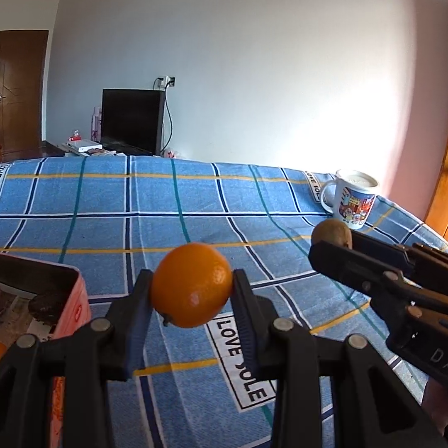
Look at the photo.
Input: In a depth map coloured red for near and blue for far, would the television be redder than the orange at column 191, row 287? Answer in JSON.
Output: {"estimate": "no"}
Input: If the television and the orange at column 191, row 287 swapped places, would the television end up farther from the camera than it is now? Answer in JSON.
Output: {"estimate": "no"}
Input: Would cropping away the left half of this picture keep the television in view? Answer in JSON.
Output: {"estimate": "no"}
